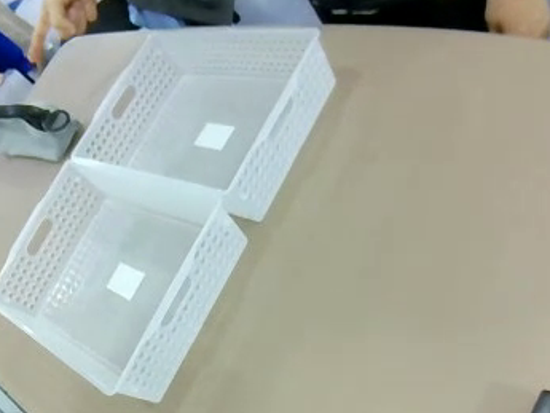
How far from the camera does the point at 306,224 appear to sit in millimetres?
574

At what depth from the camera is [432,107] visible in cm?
57.3

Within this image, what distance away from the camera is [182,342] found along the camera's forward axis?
1.803ft

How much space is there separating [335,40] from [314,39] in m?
0.109

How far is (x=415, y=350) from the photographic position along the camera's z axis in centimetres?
45.5

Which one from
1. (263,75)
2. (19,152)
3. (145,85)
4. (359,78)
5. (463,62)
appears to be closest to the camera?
(463,62)

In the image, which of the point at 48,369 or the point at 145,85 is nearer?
the point at 48,369

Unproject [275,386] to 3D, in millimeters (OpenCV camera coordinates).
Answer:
(2, 159, 497)

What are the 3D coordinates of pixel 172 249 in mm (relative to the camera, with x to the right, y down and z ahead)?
(-114, 48, 644)

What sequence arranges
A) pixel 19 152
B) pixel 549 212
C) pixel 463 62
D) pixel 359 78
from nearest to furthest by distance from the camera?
pixel 549 212 → pixel 463 62 → pixel 359 78 → pixel 19 152

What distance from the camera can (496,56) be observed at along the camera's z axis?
0.568 metres

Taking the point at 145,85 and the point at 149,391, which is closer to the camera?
the point at 149,391

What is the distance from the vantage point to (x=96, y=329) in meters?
0.639

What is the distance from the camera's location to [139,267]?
2.156ft

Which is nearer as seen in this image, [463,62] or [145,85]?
[463,62]

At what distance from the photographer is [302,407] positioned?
475 millimetres

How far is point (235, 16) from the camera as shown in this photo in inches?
95.32

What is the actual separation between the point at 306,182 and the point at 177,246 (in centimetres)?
16.3

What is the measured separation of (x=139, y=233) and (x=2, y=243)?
30.9cm

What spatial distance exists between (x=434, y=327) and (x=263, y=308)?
16.8cm

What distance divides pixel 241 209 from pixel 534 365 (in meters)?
0.316

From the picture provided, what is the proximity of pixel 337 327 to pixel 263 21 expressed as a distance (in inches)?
84.78

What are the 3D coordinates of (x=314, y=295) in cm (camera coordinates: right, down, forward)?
(3.7, 8.1, 52.8)
